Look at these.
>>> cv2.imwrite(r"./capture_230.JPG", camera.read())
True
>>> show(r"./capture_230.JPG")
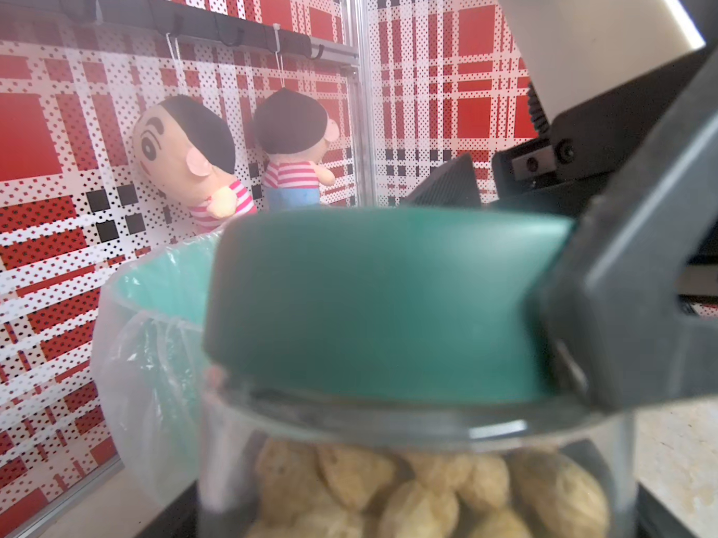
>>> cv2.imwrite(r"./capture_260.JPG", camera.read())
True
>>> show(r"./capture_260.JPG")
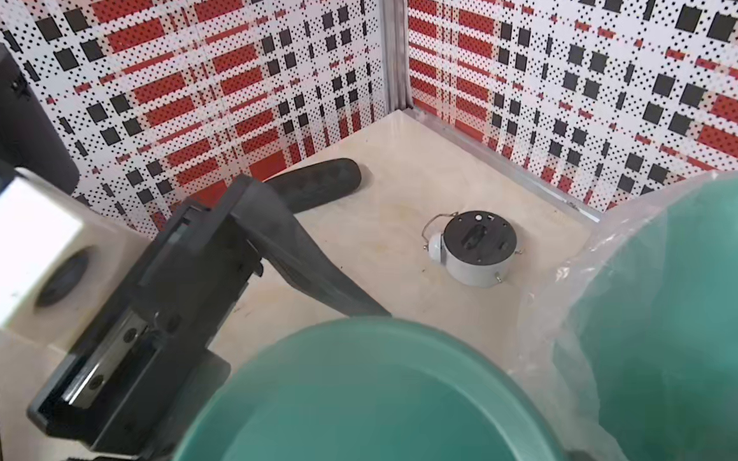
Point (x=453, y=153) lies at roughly 28 inches from the camera.
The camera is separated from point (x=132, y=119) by 24 inches.
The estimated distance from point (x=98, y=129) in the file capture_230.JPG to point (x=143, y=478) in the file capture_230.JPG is 15 inches.
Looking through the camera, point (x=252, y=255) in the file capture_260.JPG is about 8 inches away.
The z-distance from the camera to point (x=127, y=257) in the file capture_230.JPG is 19 inches.
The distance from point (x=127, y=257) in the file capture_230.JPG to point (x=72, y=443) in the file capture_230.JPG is 8 inches.
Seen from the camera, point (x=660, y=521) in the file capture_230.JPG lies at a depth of 2 inches.
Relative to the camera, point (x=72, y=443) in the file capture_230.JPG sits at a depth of 19 inches.
